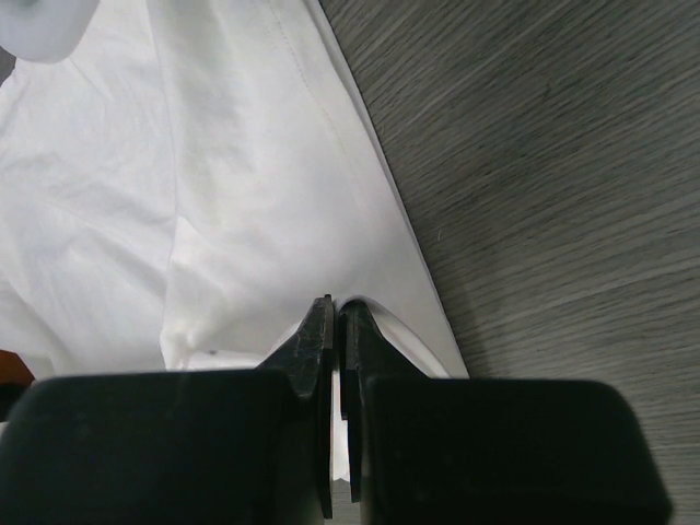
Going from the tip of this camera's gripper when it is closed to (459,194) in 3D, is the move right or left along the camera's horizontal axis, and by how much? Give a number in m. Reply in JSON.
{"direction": "right", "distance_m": 0.046}

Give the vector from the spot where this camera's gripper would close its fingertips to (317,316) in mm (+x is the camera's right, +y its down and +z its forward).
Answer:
(-7, -2, -26)

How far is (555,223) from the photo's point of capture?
0.15 metres

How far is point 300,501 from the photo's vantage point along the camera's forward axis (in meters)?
0.07

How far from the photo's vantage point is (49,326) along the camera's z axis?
47.7 cm

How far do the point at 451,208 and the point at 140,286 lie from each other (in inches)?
10.38

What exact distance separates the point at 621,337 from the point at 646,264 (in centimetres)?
2.9

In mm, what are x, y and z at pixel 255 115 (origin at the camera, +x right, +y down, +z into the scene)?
(-48, -73, 213)

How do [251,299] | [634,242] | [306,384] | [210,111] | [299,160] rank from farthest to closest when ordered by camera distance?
[251,299] → [210,111] → [299,160] → [634,242] → [306,384]

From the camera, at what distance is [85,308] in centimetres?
40.4

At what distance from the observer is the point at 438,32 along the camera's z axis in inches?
6.08

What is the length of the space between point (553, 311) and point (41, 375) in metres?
0.62

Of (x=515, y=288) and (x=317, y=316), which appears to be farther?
(x=515, y=288)

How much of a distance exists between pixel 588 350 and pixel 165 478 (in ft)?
0.55

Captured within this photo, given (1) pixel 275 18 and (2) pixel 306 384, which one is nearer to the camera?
(2) pixel 306 384

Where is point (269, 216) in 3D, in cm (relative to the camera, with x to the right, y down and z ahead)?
(-4.4, -2.5, 23.1)

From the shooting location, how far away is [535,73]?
0.14m

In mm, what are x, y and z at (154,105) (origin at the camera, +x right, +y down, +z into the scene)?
(-118, -93, 254)

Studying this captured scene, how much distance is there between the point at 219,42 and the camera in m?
0.21

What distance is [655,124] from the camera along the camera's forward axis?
0.13 metres

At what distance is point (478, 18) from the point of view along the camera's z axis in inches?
5.74

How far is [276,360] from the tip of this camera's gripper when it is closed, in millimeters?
60

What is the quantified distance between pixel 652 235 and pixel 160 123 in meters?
0.26

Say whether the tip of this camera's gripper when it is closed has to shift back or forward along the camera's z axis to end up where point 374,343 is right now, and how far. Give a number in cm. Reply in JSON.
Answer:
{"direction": "back", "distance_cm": 4.8}

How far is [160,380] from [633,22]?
0.508 ft

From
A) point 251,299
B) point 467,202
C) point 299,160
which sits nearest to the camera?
point 467,202
